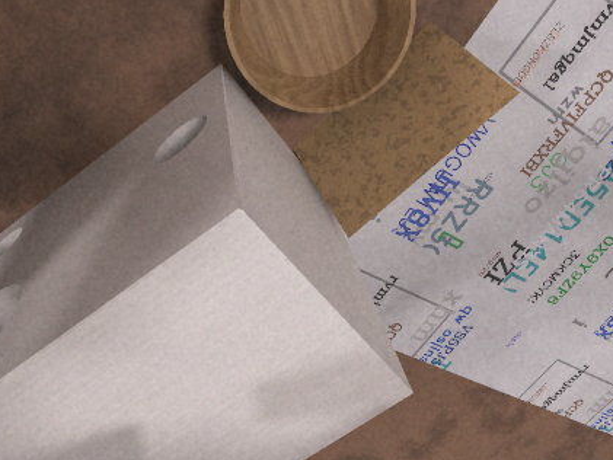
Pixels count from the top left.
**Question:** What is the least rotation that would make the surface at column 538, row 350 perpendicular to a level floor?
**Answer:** About 90°.

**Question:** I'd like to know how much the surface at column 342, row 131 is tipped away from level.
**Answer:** About 72°.

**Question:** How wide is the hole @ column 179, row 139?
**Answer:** About 0.8 in.

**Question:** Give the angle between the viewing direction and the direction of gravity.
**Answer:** About 33°.

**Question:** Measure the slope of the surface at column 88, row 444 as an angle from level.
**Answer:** About 0°.

